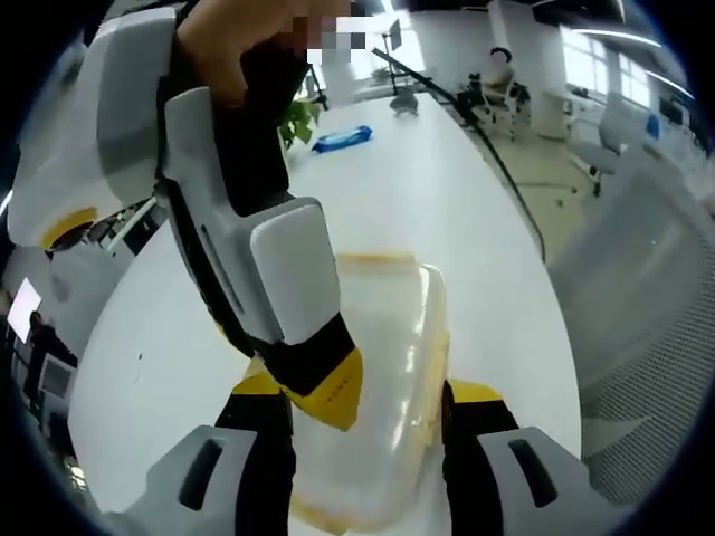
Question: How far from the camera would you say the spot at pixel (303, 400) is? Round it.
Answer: Maybe 3 in.

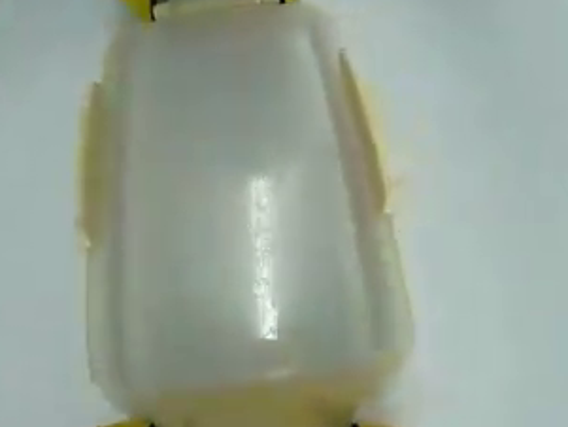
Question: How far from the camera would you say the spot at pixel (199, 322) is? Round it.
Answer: Maybe 5 in.

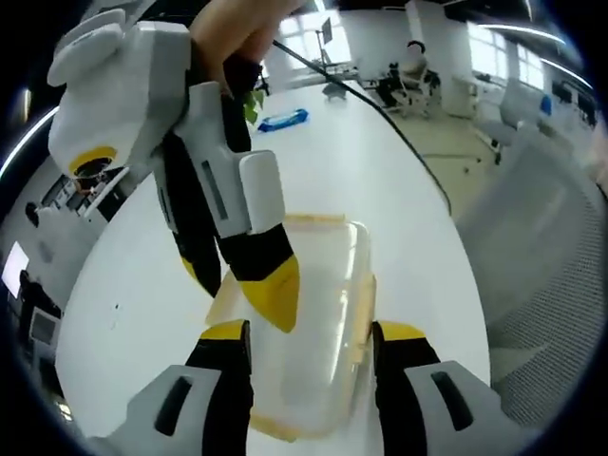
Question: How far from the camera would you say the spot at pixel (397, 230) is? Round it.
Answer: Maybe 10 in.

